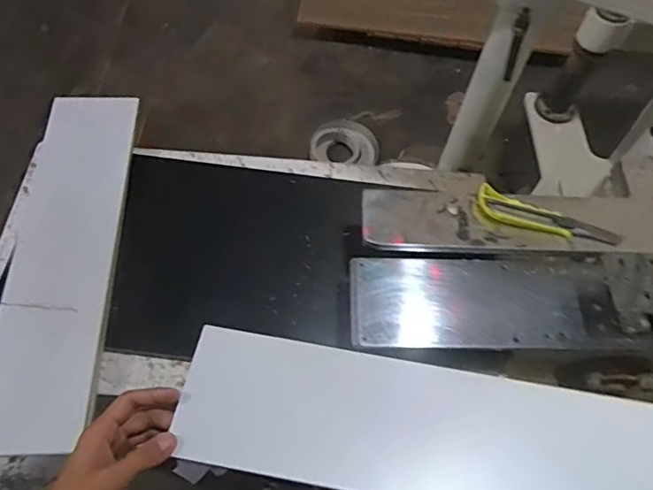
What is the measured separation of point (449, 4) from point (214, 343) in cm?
180.2

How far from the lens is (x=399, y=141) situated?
2.045 m

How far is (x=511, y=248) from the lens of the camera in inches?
28.49

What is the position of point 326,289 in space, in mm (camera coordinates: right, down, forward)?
(-1, 65, 777)

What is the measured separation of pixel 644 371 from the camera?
748mm

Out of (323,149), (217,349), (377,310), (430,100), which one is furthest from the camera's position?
(430,100)

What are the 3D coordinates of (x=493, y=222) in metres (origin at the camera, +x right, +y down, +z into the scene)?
(0.228, -0.031, 0.731)

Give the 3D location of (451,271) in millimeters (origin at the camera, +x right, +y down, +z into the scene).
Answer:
(169, 37, 725)

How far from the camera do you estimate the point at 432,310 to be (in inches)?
27.78

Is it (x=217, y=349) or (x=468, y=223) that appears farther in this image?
(x=468, y=223)

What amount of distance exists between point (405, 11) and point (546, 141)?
97.9 cm

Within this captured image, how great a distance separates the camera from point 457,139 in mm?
868

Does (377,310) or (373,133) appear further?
(373,133)

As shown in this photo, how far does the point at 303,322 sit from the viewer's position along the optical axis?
75.8cm

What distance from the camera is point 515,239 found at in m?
0.725

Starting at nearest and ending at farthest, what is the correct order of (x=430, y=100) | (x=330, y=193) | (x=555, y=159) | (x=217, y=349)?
1. (x=217, y=349)
2. (x=330, y=193)
3. (x=555, y=159)
4. (x=430, y=100)

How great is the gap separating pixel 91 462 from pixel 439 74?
1947mm

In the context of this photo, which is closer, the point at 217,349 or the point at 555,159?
the point at 217,349

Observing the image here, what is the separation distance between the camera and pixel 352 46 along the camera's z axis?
2.102 m

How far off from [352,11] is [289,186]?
4.500ft

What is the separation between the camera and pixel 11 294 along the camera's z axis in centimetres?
76.6

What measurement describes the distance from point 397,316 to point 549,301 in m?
0.201

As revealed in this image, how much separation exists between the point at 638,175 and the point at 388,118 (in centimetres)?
130.0
